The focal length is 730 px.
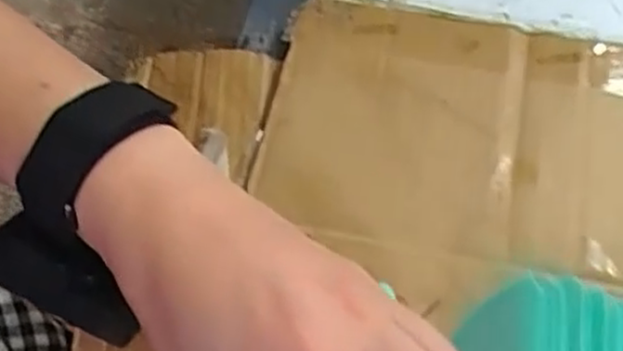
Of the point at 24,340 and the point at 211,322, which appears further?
the point at 24,340

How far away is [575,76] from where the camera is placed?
1.236 feet

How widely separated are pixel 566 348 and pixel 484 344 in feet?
0.10

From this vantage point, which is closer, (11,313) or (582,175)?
(582,175)

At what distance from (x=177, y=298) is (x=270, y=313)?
3.2 cm

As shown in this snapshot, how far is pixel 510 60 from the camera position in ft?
1.27

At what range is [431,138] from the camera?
1.200ft

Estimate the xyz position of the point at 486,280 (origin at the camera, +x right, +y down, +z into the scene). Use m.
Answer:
(0.077, 0.046, 0.324)

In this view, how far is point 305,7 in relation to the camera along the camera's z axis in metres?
0.40

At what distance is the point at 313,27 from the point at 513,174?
133 millimetres

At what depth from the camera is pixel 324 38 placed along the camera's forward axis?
39.5 cm

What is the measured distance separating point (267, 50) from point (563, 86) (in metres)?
0.16

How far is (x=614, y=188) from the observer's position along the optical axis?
349 millimetres

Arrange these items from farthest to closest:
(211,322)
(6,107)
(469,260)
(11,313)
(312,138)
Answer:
(11,313), (312,138), (469,260), (6,107), (211,322)

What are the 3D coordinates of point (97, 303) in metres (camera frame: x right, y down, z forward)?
(-0.084, 0.050, 0.285)

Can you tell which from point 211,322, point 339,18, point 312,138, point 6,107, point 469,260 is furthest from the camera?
point 339,18

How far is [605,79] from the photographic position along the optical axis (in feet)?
1.24

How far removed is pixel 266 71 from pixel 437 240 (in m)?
0.14

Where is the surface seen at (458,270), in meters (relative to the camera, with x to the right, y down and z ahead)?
(0.065, 0.042, 0.326)

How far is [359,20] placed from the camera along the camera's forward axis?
1.314ft

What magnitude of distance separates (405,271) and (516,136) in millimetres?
94

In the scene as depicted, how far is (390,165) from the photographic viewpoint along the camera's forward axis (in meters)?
0.36
